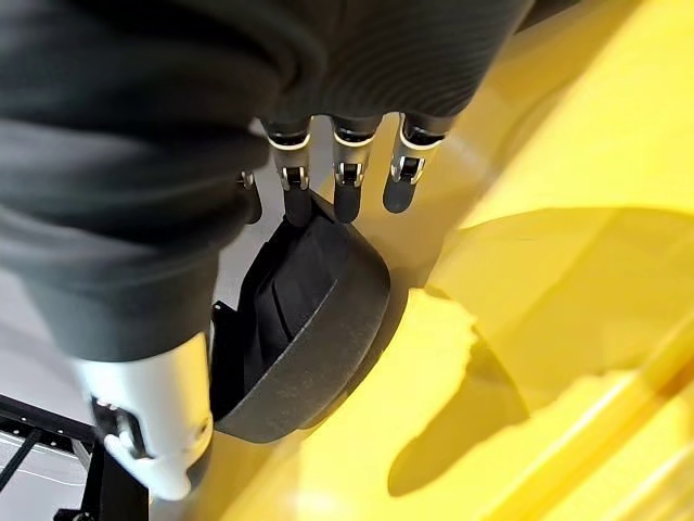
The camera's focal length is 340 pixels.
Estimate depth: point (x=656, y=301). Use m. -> 0.113 metres
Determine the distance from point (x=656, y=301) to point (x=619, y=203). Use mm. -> 47 millimetres
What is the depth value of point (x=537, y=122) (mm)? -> 198 millimetres
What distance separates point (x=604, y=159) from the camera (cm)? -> 15.4 centimetres
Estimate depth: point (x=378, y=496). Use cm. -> 16.7 centimetres
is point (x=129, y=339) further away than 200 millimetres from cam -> no
